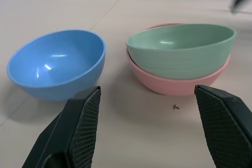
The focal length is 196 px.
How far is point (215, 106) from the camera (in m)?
0.080
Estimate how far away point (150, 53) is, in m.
0.214
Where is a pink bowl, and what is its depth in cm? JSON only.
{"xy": [179, 85], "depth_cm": 22.8}
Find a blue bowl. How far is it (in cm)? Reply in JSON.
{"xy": [57, 63], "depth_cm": 33.4}
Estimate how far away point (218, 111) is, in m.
0.077
